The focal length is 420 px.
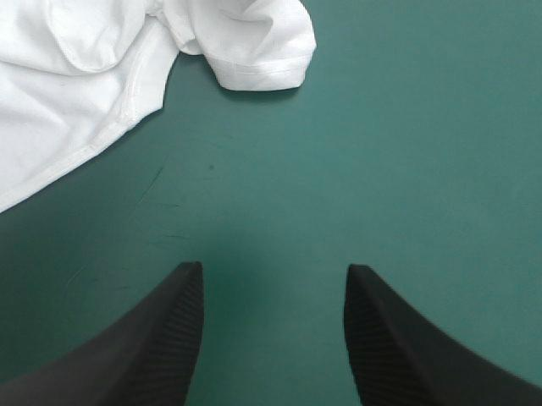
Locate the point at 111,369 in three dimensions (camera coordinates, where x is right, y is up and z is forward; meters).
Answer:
(-0.026, -0.030, 0.069)

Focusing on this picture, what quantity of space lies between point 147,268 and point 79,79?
139 mm

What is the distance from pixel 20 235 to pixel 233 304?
0.481 feet

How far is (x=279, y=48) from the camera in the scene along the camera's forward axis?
0.959ft

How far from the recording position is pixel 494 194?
32.3 centimetres

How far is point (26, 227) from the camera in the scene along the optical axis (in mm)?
277

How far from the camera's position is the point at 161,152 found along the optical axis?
296mm

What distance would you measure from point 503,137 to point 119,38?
297 millimetres

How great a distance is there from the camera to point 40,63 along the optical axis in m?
0.285

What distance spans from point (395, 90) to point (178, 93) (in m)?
0.165

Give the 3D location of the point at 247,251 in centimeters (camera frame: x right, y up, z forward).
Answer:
(-1.6, -4.8, 29.4)

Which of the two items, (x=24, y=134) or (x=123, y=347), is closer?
(x=123, y=347)

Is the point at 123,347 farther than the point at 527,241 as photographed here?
No

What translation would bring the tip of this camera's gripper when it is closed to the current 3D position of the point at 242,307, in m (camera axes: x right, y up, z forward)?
(-0.020, -0.053, 0.166)

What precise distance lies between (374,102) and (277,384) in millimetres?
215

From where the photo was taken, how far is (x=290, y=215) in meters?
0.302

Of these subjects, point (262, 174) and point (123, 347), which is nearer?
point (123, 347)

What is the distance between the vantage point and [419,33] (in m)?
0.334

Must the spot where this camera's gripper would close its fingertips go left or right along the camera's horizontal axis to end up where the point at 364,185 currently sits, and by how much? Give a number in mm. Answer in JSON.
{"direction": "right", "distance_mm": 69}

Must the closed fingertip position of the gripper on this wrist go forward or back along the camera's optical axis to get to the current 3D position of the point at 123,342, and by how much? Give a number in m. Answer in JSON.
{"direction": "back", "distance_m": 0.045}

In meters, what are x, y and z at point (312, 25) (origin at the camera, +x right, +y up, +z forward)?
(0.033, 0.122, 0.324)

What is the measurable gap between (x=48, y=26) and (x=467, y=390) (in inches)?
12.29

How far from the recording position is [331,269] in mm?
300

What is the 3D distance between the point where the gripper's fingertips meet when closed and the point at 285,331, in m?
0.182

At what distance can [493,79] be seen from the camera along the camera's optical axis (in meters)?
0.337
